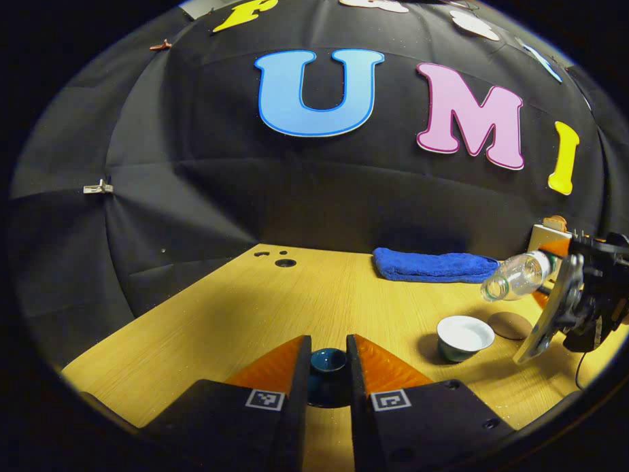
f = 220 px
Looking at the folded blue towel located at (x=436, y=266) and the teacup located at (x=464, y=336), the camera sits closer to the teacup.
The distance between the lens and the spot at (x=158, y=187) is 51.6 cm.
The z-distance from the camera to the spot at (x=253, y=294) is 38.0 cm.
Looking at the spot at (x=201, y=359) and the spot at (x=345, y=273), the one further back is the spot at (x=345, y=273).
The spot at (x=196, y=192) sits 57.4 cm from the camera.
